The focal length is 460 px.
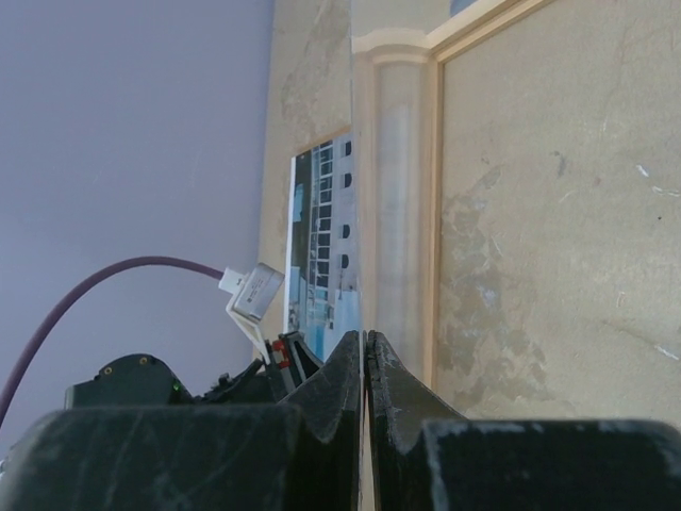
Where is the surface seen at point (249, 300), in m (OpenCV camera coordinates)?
(-0.069, 0.035, 0.359)

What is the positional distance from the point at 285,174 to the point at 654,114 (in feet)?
1.877

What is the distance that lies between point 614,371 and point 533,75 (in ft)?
0.666

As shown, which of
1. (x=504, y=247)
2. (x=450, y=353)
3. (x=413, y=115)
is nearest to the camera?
(x=504, y=247)

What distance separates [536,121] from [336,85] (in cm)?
33.7

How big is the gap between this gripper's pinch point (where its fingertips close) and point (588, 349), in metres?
0.186

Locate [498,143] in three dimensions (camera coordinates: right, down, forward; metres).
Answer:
(0.119, -0.084, 0.339)

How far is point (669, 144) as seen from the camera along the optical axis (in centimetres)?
23.1

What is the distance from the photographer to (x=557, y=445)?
3.1 cm

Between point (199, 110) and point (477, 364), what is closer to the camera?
point (477, 364)

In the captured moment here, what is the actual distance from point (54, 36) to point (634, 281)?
32.36 inches

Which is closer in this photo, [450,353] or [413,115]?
[450,353]

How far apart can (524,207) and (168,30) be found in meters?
0.701

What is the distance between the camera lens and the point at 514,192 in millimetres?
324

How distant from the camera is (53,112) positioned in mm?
715

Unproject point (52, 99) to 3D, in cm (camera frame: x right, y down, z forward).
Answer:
(-42.6, -23.2, 71.4)

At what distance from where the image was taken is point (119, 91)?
75.2 centimetres

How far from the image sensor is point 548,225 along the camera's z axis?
0.973ft

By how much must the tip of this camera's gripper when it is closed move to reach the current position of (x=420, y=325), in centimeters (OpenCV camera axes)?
(6.2, 3.3, 25.1)

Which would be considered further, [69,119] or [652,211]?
[69,119]

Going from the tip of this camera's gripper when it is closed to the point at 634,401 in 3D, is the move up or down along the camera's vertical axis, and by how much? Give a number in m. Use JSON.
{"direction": "down", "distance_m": 0.052}

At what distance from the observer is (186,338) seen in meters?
0.814

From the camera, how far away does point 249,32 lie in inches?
32.85

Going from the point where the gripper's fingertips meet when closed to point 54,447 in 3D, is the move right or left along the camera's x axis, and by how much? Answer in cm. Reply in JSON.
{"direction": "left", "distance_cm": 2.8}

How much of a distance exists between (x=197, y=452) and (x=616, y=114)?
0.299 m

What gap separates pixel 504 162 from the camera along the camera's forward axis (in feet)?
1.096

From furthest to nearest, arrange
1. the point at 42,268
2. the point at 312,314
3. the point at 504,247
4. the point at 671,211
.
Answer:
the point at 42,268
the point at 312,314
the point at 504,247
the point at 671,211
